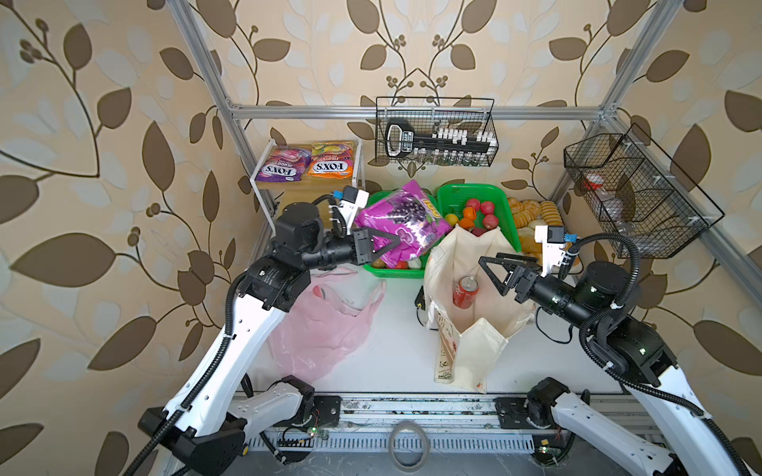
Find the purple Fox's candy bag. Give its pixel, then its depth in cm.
(280, 164), 84.4 cm
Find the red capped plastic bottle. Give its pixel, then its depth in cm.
(595, 181), 81.7 cm
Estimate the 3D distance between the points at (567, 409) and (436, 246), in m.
0.446
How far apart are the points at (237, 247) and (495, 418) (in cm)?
94.6
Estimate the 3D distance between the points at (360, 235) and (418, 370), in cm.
49.7
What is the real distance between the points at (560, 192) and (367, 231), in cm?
98.3
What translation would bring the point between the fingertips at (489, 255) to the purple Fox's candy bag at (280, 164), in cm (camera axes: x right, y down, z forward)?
-51.9, -24.5, 25.8
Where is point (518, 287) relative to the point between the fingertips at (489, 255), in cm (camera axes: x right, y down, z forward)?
4.1, 5.7, -4.1
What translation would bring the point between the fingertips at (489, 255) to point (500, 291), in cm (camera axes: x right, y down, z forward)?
-0.7, 5.8, -7.7
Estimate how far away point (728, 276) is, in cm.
57.2
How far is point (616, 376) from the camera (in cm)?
41.2
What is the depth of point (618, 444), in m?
0.521
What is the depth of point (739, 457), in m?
0.381
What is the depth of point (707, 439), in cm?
38.4
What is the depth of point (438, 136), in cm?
83.9
